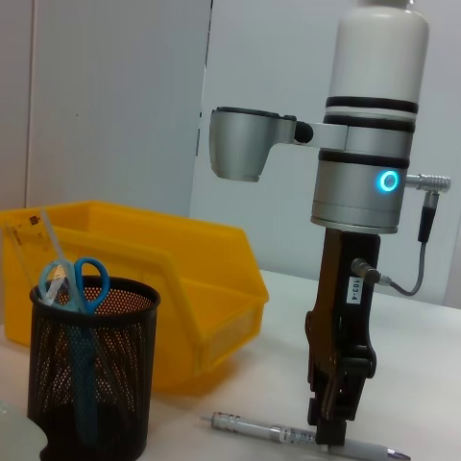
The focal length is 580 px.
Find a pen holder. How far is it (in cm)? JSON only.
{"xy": [91, 360], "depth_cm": 35.1}
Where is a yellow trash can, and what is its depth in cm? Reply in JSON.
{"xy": [198, 263], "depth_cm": 57.5}
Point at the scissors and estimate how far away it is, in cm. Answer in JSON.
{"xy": [79, 303], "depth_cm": 36.8}
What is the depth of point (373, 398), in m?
0.507
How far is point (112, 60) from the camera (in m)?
0.682
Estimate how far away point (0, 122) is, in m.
0.537
